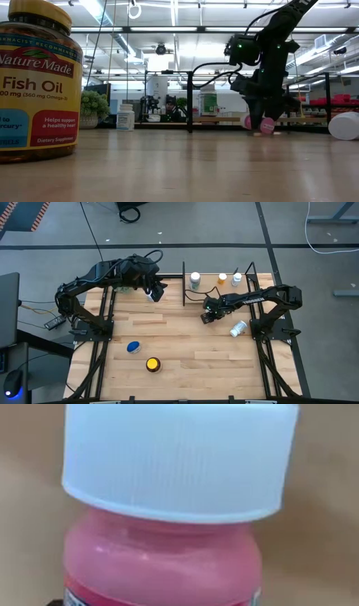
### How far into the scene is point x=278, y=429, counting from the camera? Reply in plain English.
Maybe 2.8 inches.

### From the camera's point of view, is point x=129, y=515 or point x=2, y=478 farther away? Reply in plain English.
Point x=2, y=478 is more distant.

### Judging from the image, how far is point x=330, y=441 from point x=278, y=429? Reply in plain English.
I get 1.9 inches.

